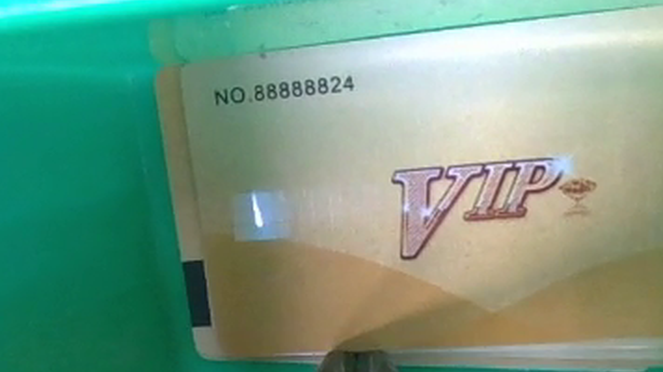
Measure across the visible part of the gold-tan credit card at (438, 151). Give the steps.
Real size ≈ 5.6 cm
Endpoints: (426, 32), (461, 359)
Size in pixels = √((461 - 426)² + (359 - 32)²) = 329 px
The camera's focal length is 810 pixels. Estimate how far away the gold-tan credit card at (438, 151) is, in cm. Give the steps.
Distance from the camera = focal length × real size / size in pixels = 810 × 5.6 / 329 = 13.8 cm
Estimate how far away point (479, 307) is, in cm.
14.0
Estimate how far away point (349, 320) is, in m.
0.146
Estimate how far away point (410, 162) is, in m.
0.136
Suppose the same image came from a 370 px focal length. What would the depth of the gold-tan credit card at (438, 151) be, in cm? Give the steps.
Distance from the camera = focal length × real size / size in pixels = 370 × 5.6 / 329 = 6.3 cm
